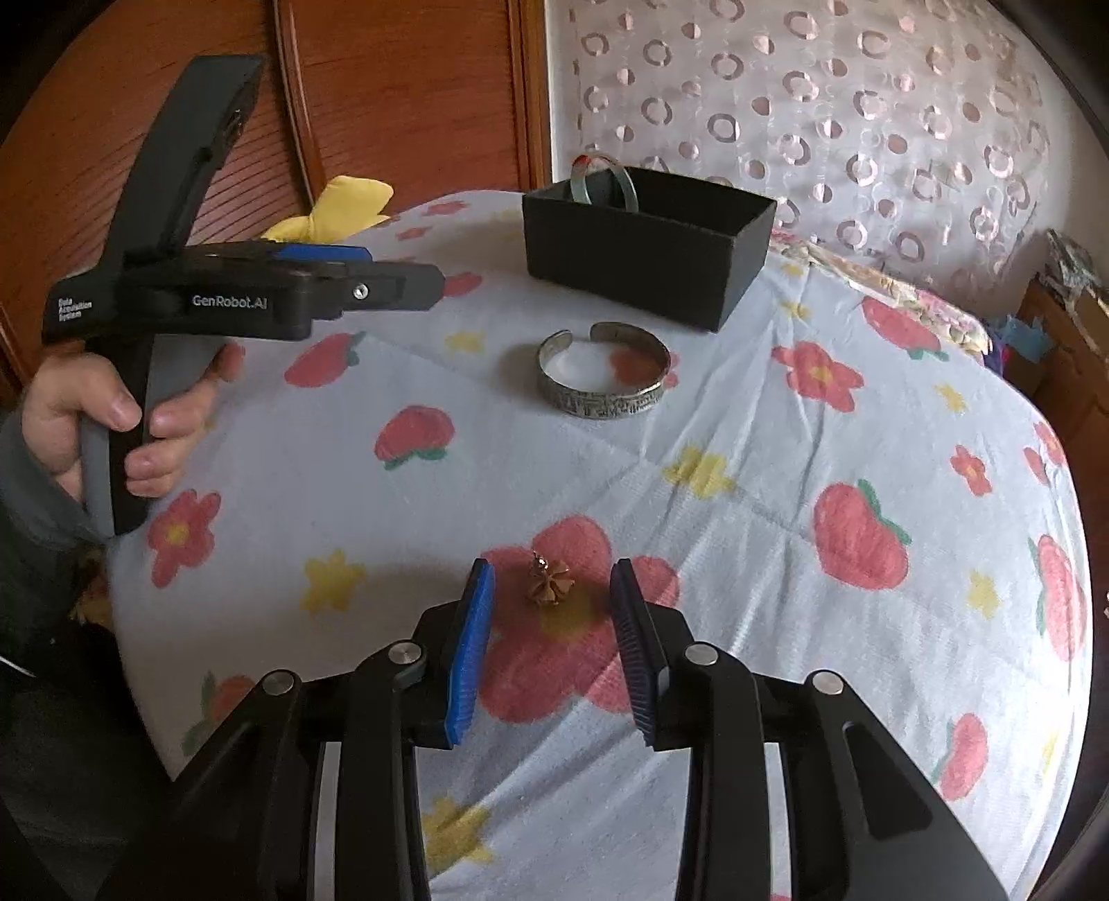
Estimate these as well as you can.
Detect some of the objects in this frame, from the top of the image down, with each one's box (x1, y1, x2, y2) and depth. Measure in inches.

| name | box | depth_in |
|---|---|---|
| black open box | [523, 166, 776, 331] | 7.1 |
| silver cuff bracelet | [536, 322, 671, 419] | 6.8 |
| small gold flower charm | [528, 552, 574, 606] | 5.0 |

